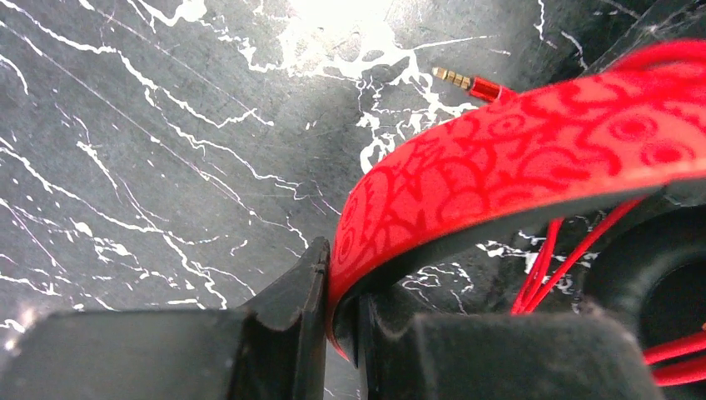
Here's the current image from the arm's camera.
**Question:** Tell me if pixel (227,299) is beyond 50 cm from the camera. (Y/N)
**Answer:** N

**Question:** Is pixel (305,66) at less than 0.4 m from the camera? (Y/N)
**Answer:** Y

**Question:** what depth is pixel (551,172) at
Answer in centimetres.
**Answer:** 6.0 cm

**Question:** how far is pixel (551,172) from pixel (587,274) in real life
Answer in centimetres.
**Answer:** 16.4 cm

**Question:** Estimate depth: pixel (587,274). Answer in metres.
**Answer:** 0.189 m

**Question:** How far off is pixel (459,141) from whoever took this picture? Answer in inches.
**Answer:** 3.0 in

